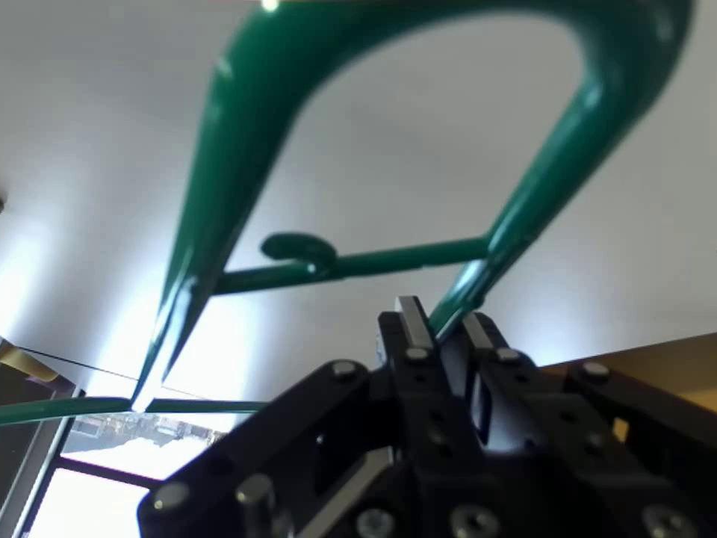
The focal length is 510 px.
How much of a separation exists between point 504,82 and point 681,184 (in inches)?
3.83

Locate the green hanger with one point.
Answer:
(242, 149)

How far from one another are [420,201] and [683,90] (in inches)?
5.07

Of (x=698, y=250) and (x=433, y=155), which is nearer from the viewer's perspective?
(x=433, y=155)

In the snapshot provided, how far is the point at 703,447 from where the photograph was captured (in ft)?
0.33

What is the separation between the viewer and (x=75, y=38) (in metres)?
0.22

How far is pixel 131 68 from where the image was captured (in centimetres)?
23.1

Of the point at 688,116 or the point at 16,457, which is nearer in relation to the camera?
the point at 688,116

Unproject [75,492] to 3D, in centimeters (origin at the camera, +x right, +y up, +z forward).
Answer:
(-167.9, -132.6, 294.4)

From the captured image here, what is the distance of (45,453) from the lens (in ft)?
9.15

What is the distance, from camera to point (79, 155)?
31.5 cm

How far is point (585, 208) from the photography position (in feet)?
0.85

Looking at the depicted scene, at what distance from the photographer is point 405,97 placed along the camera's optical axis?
0.701 ft

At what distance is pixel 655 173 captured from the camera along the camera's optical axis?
0.744 ft

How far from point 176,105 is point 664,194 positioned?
23.3 centimetres

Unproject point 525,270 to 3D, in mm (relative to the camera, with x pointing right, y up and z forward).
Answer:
(106, -1, 331)

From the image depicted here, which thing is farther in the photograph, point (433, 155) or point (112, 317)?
point (112, 317)

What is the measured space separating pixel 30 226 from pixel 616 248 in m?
0.47
